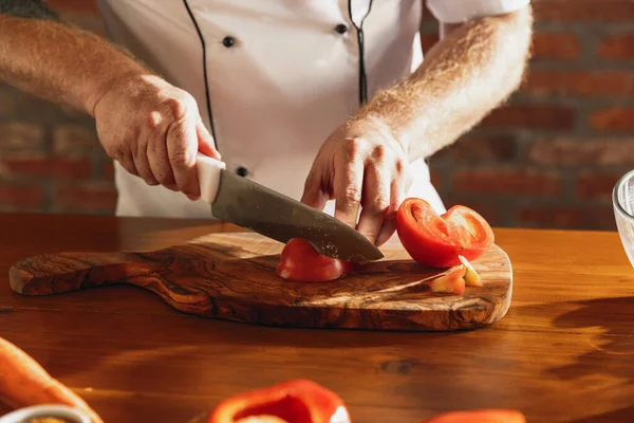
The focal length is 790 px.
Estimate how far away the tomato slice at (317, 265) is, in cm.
102.1
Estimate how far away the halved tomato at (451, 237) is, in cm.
106.9
